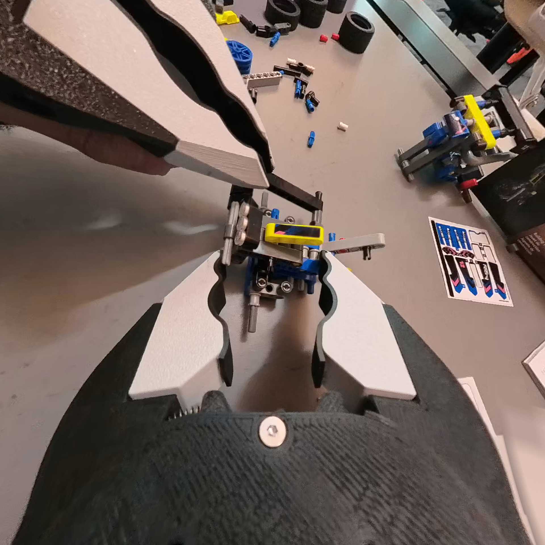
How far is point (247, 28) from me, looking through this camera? Roughly 0.261 metres.
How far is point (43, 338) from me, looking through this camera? Roughly 0.119 metres.
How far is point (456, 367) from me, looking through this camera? Roughly 0.179 metres.
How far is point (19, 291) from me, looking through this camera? Roughly 0.123 metres.
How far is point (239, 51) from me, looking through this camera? Roughly 0.220 metres.
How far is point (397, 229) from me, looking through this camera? Roughly 0.215 metres.
